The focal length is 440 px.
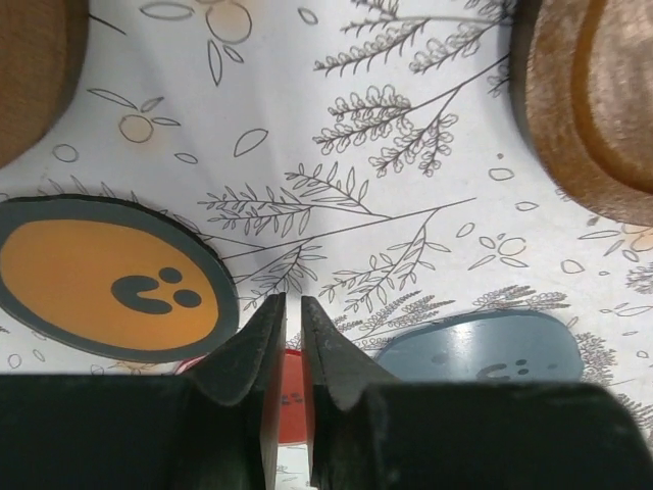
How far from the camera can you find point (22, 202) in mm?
122

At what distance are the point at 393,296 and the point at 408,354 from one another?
0.034 metres

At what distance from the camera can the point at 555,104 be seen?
10.1cm

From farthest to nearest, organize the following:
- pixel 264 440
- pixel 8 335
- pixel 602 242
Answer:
1. pixel 8 335
2. pixel 602 242
3. pixel 264 440

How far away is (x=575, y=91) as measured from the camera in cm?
9.9

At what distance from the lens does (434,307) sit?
16.1 centimetres

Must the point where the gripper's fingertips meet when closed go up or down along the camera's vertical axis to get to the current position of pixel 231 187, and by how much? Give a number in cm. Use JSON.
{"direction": "up", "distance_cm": 3.7}

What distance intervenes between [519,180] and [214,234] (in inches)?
3.55

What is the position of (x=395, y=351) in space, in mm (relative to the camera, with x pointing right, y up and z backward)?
(27, -42, -175)

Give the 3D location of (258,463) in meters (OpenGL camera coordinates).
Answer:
(-0.012, -0.040, -0.078)

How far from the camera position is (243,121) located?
110 mm

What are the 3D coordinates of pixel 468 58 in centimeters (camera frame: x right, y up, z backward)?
(3.2, 4.3, -10.3)

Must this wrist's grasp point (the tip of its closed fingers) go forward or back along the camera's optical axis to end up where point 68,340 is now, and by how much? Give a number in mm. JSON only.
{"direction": "forward", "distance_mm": 20}

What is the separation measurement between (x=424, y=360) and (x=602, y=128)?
0.107m

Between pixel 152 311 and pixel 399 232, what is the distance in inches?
3.67

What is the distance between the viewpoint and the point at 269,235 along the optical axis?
13.6 cm

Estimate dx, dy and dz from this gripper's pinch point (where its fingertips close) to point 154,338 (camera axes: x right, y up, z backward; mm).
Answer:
(-56, -16, -19)

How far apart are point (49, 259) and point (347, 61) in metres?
0.113

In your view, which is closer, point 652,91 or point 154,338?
point 652,91

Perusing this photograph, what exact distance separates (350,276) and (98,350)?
0.109m

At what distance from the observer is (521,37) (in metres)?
0.095

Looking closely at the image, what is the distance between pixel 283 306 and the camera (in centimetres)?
14.1

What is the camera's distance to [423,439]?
0.032 metres

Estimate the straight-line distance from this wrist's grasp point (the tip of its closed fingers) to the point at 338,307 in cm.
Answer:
2.0

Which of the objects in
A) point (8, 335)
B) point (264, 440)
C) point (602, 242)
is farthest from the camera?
point (8, 335)

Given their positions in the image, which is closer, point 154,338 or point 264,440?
point 264,440

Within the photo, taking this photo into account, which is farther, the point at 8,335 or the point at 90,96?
the point at 8,335
